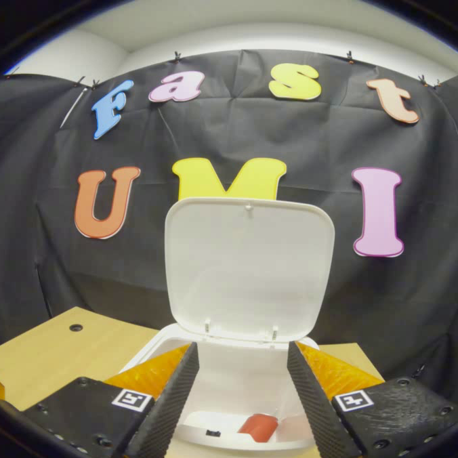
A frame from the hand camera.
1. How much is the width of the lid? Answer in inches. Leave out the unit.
7.5
